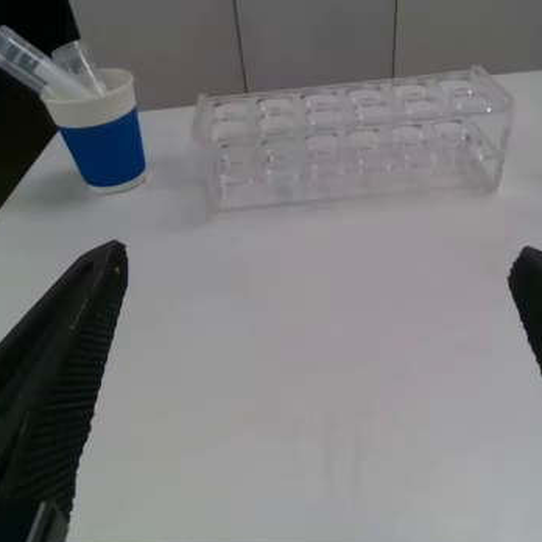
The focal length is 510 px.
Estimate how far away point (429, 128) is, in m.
0.39
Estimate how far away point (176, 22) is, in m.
1.17
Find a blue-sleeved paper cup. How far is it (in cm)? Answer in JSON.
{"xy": [95, 122], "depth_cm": 41.5}
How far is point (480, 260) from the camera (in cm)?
34.5
